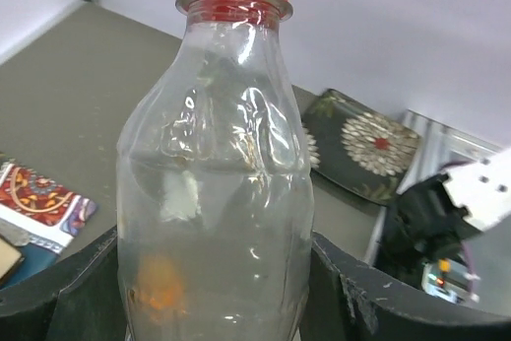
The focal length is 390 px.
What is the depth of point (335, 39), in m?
0.69
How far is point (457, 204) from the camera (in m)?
0.43
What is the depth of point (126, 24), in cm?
80.9
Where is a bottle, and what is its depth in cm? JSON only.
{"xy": [217, 199], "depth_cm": 8.7}
